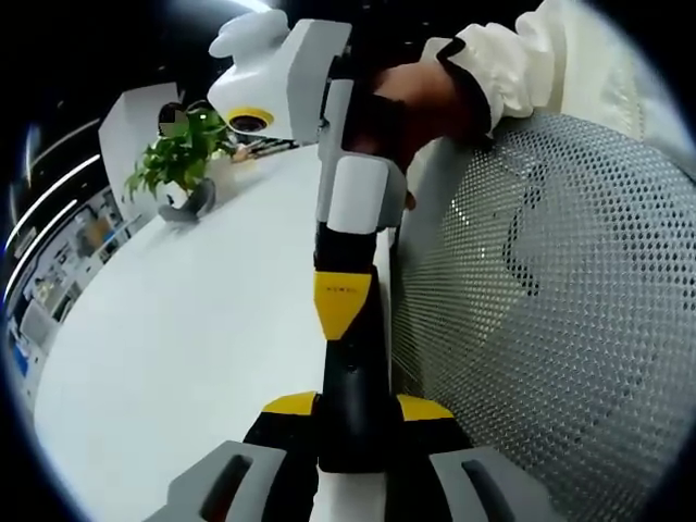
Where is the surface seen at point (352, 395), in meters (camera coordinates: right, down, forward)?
(-0.003, 0.054, 0.097)

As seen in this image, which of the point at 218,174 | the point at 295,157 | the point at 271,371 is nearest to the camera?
the point at 271,371

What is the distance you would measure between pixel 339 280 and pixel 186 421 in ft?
0.519

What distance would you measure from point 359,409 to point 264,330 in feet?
0.365

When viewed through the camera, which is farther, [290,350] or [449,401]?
[290,350]

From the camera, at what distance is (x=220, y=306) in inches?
7.94

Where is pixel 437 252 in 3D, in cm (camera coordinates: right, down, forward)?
(6.1, -2.1, 17.3)

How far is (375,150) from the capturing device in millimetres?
79

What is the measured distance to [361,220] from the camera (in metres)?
0.083

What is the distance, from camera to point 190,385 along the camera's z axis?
0.132 m

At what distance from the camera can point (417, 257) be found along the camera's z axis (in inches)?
7.77

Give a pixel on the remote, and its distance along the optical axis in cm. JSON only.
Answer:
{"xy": [353, 376], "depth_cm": 10.4}

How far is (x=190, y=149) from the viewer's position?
393mm

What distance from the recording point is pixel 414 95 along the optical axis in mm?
75

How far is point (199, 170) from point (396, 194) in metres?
0.612

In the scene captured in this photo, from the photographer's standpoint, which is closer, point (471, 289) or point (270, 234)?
point (471, 289)

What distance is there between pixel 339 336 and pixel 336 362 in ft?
0.046

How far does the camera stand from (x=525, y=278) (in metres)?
0.098

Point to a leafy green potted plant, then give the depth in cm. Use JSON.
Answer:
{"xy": [179, 163], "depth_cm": 40.6}
